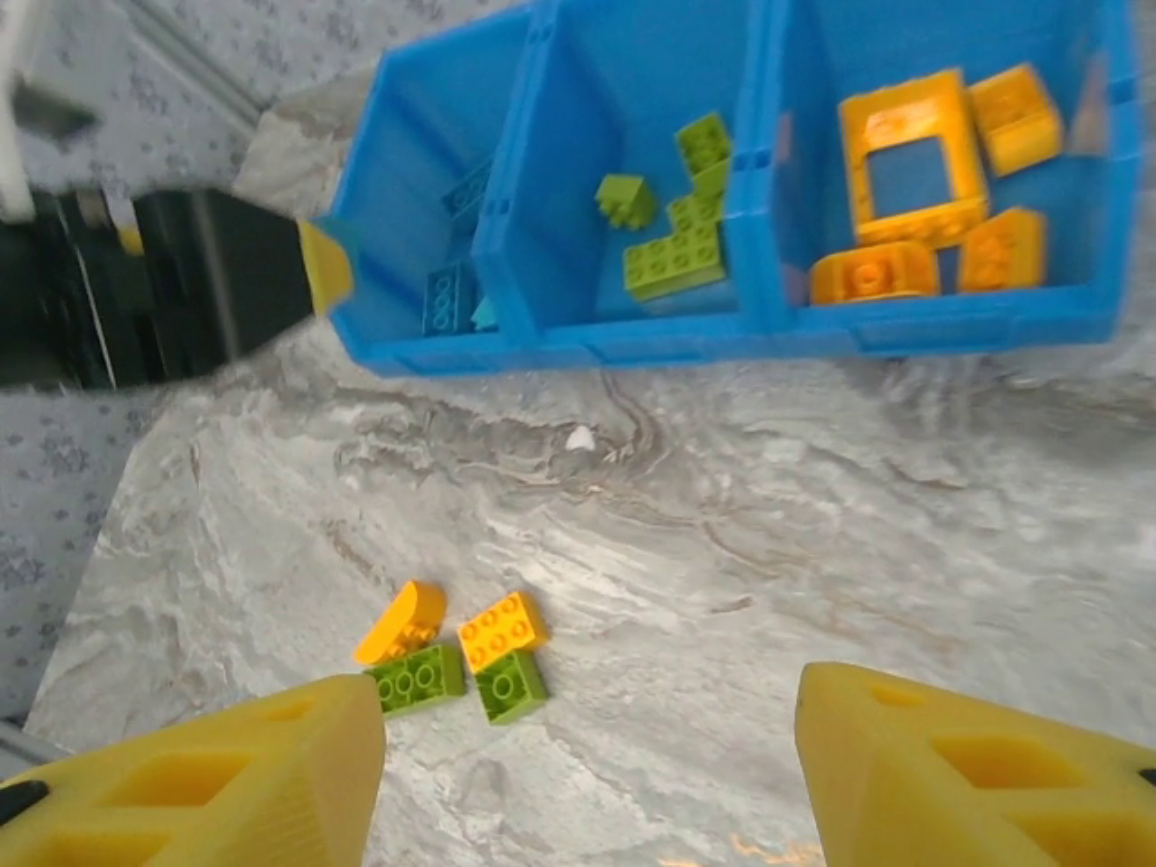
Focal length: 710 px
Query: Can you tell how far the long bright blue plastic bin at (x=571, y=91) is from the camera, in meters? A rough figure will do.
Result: Estimated at 0.47 meters.
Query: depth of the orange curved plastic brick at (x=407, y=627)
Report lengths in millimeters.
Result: Roughly 444 millimeters.
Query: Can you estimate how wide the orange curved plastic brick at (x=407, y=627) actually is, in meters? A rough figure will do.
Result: I'd say 0.03 meters.
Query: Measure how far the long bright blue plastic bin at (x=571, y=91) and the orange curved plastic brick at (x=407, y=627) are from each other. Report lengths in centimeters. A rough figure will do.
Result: It comes to 37 centimeters.
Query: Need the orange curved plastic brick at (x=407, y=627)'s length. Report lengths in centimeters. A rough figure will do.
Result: It's 6 centimeters long.
